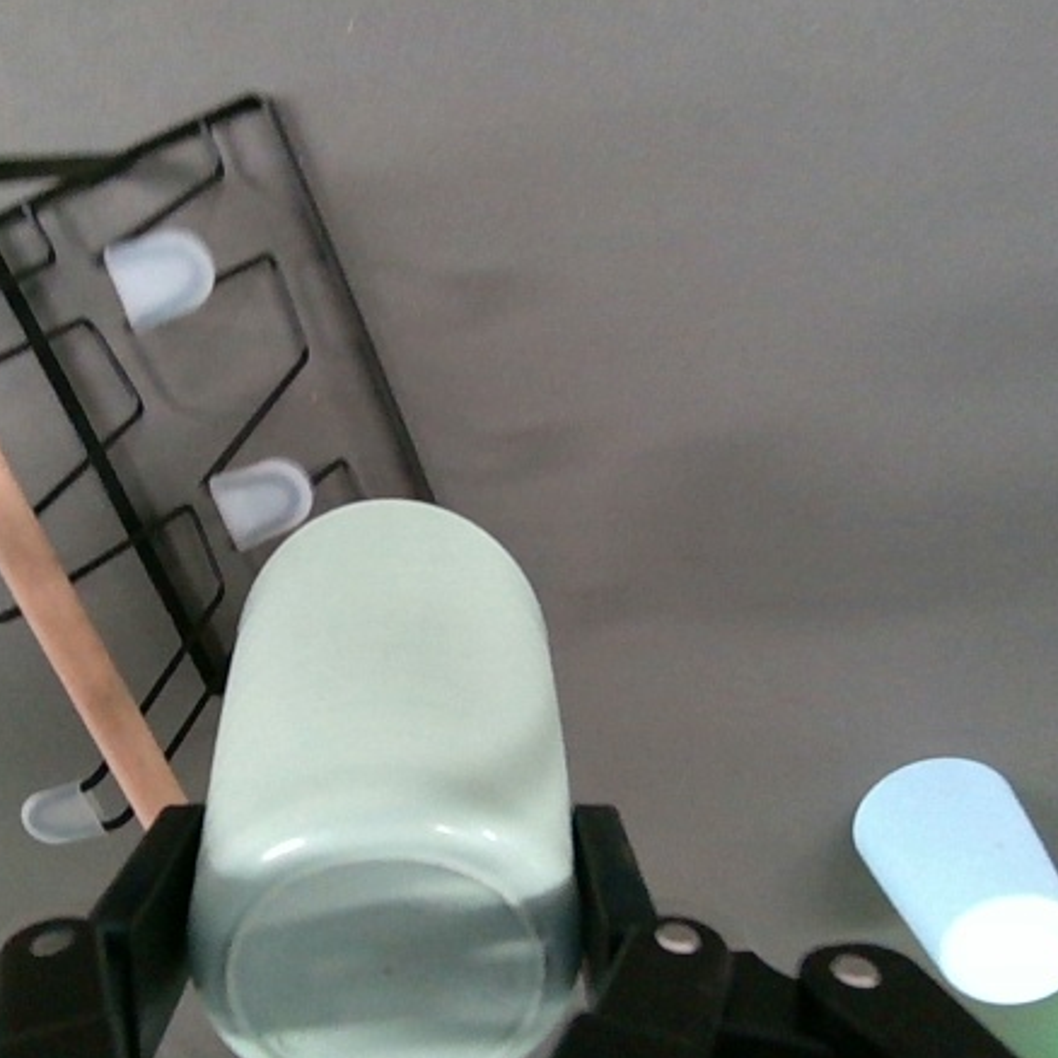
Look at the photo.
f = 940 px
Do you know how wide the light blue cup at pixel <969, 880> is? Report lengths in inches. I'd say 2.5 inches.
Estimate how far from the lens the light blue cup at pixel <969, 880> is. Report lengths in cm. About 37.6 centimeters from the camera.
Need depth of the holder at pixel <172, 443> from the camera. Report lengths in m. I'd estimate 0.401 meters.
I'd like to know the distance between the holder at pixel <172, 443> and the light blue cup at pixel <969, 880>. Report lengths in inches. Looks like 14.8 inches.
